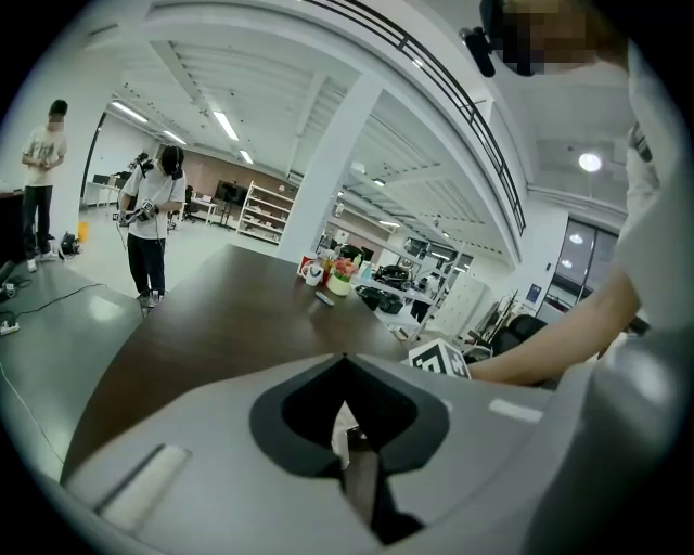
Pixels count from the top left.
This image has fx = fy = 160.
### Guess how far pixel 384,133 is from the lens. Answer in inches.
Somewhere near 65 in.

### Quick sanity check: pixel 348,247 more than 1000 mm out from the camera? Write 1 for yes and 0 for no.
1

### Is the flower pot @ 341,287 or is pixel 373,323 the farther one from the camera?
That would be the flower pot @ 341,287.

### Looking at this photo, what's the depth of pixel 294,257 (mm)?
Approximately 1144 mm.

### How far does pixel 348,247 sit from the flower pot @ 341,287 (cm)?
approx 90 cm

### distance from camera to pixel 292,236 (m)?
Depth: 1.09 m.

